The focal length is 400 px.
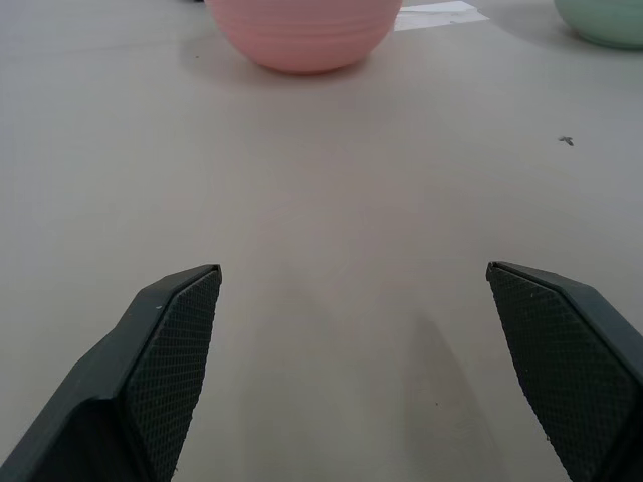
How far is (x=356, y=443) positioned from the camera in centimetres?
11.2

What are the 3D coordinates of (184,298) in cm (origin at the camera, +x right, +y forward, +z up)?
(-2.7, 7.8, -1.1)

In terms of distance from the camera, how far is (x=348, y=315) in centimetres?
14.1

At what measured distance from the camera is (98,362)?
0.061 meters

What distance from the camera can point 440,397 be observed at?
4.75 inches

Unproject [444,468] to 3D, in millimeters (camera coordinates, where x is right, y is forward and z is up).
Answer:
(34, 107, -61)

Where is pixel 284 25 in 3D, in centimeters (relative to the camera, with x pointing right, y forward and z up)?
(-2.2, 23.9, 13.4)

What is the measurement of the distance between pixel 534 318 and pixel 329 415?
6.5cm

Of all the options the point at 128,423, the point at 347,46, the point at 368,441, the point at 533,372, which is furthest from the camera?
the point at 347,46

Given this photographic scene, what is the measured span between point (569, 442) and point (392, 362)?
63 millimetres

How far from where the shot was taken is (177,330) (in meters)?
0.074

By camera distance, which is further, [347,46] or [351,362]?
[347,46]

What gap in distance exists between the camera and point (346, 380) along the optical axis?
0.125 metres

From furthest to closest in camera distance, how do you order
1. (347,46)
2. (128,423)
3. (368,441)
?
(347,46), (368,441), (128,423)

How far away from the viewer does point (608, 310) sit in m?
0.069

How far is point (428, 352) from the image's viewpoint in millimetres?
131

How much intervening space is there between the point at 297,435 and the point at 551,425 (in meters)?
0.065

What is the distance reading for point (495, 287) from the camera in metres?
0.101

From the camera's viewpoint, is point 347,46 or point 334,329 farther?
point 347,46

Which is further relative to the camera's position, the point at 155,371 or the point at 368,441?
the point at 368,441

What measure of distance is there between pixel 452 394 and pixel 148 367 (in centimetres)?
9.3

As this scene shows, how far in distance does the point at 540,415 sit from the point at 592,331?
0.079ft
